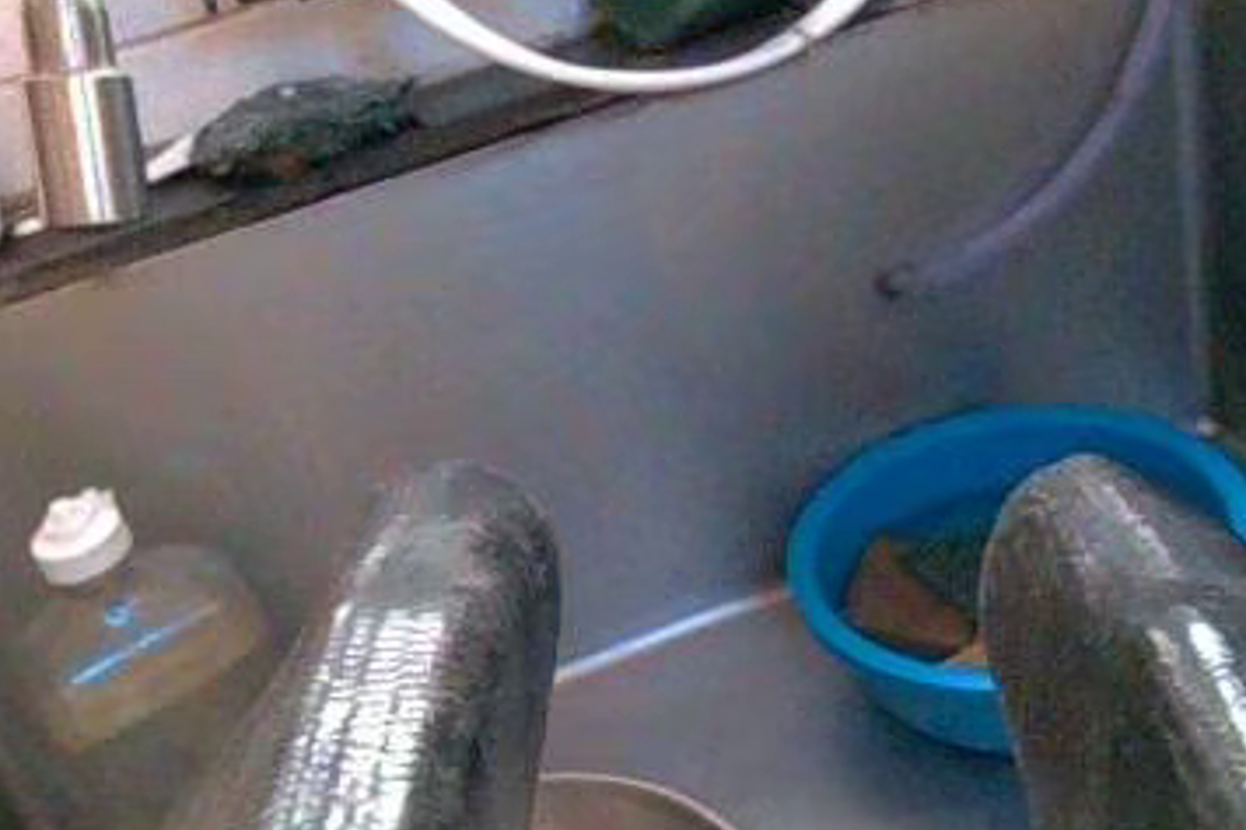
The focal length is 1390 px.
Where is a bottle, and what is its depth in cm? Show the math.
Pixel: (148, 660)
Opposite edges: (57, 773), (184, 548)
Apparent span = √((184 − 57)² + (773 − 548)²) = 258 px
Physical span ≈ 8.1 cm
Depth = focal length × physical span / apparent span = 1390 × 8.1 / 258 = 43.6 cm
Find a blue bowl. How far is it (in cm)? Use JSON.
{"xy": [939, 478], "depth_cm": 54.1}
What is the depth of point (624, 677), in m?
0.538
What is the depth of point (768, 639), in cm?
54.0
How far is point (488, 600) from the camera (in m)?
0.077
